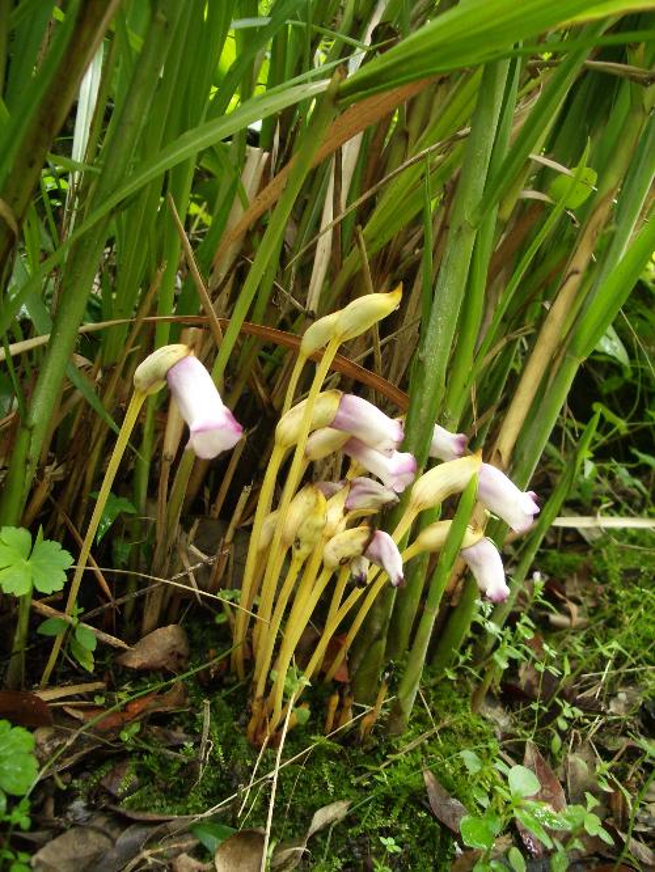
Which of the pink tubular flower at x=202, y=409 and the fallen dead leaf at x=132, y=708 is the camera farther from? Format: JSON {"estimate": "fallen dead leaf"}
How far should the jaws open to grab the pink tubular flower at x=202, y=409 in cm? Format: JSON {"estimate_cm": 1.7}
the thick pale stem at x=296, y=466, width
Report lengths in cm. Format: JSON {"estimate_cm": 0.6}
How far off is the thick pale stem at x=296, y=466 from whoever took this picture in cm? Format: JSON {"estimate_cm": 53.1}
The pink tubular flower at x=202, y=409 length in cm? Format: JSON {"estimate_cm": 4.0}
